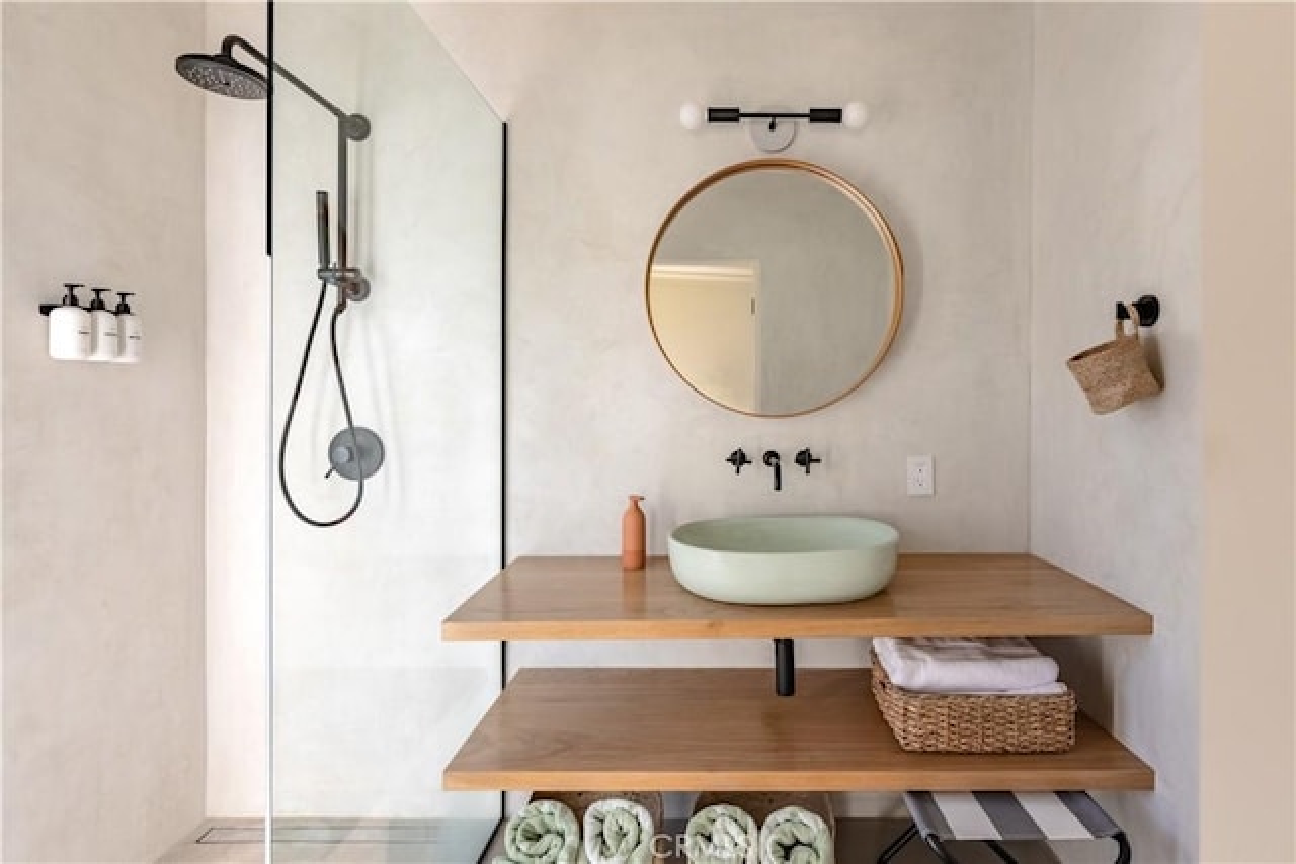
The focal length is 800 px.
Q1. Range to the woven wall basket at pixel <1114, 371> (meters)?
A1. Around 1.773 m

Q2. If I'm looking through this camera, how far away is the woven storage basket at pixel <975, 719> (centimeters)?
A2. Around 190.9 cm

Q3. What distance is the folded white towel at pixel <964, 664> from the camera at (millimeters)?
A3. Around 1935 mm

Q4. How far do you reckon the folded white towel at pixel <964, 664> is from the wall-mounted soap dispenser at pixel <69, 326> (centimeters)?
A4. Around 255.1 cm

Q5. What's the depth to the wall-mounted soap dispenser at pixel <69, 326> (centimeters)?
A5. Around 222.6 cm

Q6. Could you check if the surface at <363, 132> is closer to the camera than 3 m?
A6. Yes

